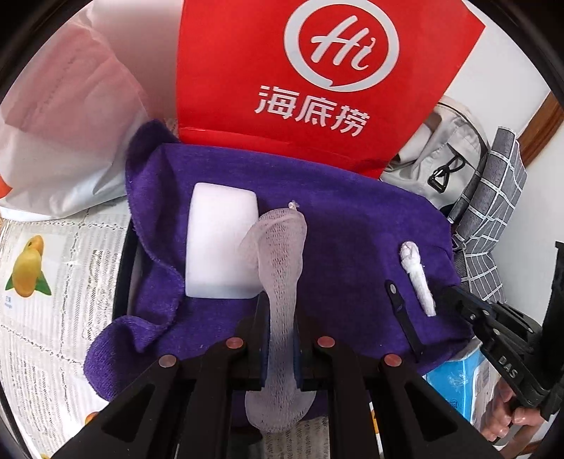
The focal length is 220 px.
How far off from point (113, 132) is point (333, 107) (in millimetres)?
177

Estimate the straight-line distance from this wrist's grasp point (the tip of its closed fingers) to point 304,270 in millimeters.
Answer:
58

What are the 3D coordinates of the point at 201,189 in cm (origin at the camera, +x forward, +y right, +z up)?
(14.5, -5.5, 4.0)

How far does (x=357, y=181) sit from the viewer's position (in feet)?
0.702

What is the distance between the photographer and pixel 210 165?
0.176 m

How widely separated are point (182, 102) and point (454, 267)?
0.337 meters

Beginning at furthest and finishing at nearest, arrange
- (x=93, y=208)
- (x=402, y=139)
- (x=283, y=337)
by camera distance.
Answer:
(x=402, y=139) → (x=93, y=208) → (x=283, y=337)

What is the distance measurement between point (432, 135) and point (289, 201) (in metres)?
0.199

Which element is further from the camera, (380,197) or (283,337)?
(380,197)

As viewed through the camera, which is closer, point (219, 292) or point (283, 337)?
point (283, 337)

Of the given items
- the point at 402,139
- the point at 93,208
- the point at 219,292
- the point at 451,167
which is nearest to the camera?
the point at 219,292

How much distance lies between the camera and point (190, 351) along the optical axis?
127 millimetres

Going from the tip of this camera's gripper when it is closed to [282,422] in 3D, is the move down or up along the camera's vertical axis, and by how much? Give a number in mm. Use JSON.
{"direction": "down", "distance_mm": 56}

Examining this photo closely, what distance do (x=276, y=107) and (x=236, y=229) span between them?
0.335ft

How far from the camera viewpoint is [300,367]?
0.225 ft

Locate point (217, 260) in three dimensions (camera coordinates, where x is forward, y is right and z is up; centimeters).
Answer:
(12.7, -3.6, -0.9)

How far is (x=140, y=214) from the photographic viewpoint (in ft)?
0.425

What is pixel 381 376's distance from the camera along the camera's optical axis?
0.197ft

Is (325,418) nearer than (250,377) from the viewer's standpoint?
No

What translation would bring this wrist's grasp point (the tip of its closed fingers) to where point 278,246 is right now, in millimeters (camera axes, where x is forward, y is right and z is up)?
(-6, 0, 34)

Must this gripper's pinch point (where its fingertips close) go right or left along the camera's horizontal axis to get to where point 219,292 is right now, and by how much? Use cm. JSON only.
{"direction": "left", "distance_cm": 3.6}

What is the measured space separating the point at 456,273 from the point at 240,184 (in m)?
0.274

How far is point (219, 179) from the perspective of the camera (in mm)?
183

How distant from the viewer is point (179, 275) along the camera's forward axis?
0.139 m

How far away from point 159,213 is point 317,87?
15.3cm

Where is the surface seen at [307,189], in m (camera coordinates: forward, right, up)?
(0.209, 0.029, 0.055)

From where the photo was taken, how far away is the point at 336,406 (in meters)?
0.047
